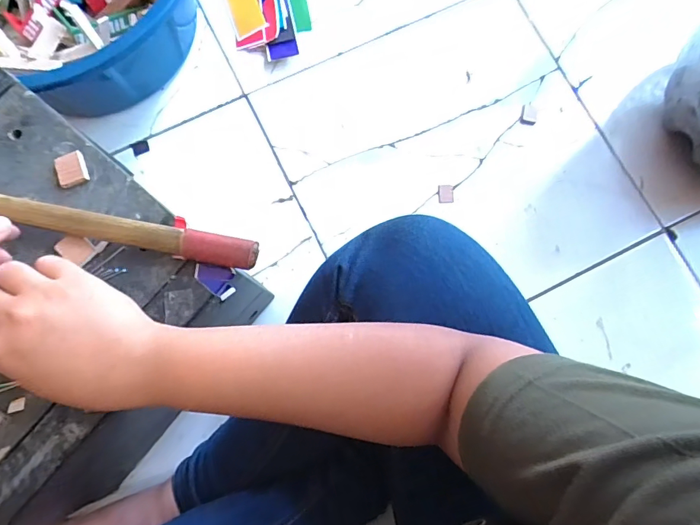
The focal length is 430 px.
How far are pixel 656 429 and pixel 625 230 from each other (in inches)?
17.30

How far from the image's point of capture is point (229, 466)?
41.7 cm

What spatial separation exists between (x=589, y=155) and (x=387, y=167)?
27.3 cm

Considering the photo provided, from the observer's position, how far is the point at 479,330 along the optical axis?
0.325 m

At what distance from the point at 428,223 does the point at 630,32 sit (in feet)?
1.612

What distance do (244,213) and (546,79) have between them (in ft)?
1.439

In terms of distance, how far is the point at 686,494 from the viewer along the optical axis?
151 mm

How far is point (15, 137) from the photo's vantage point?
0.340 metres

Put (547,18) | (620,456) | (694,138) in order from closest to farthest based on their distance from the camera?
(620,456), (694,138), (547,18)

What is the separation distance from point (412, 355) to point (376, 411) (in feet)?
0.138

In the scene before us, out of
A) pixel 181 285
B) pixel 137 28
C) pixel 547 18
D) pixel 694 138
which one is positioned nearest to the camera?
pixel 181 285

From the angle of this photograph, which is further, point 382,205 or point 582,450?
point 382,205

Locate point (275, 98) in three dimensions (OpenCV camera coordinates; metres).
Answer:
(-0.111, -0.245, 0.643)

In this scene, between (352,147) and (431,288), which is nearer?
(431,288)

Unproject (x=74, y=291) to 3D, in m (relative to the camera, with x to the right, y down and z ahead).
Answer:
(-0.165, 0.018, 0.258)

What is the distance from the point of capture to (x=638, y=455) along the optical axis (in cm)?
16.7

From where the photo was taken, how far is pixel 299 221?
0.543 m

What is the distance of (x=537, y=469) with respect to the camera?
0.194 meters

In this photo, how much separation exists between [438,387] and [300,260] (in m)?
0.310

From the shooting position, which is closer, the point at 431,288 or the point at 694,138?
the point at 431,288

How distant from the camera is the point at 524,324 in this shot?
1.126 feet

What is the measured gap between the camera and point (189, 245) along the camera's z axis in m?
0.307

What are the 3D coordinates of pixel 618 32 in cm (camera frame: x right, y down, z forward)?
(37.5, -32.0, 60.0)
